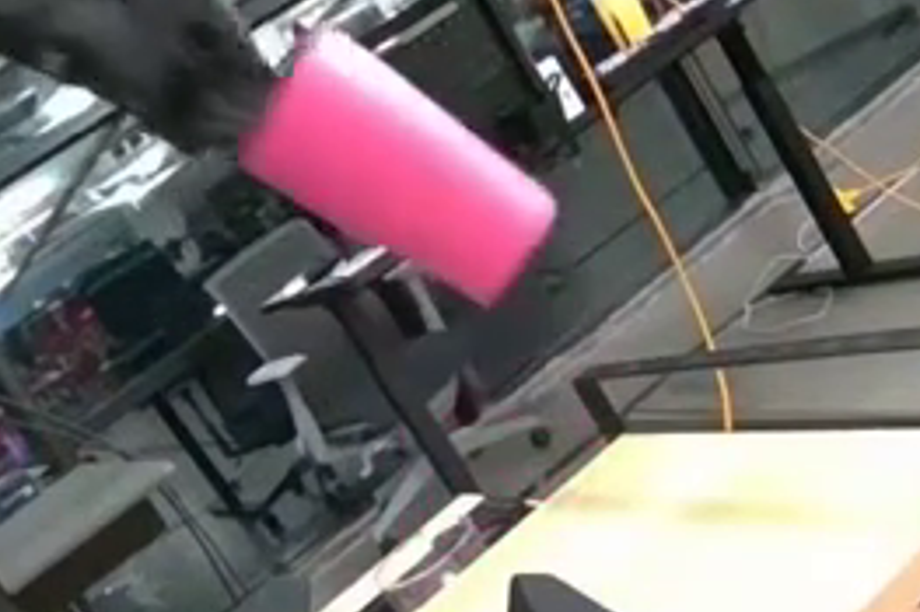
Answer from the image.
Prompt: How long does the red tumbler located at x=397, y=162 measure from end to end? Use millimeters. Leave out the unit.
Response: 140

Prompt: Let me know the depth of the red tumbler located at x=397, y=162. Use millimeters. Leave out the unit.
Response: 518

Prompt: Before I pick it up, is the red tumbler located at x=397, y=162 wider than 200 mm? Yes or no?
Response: no

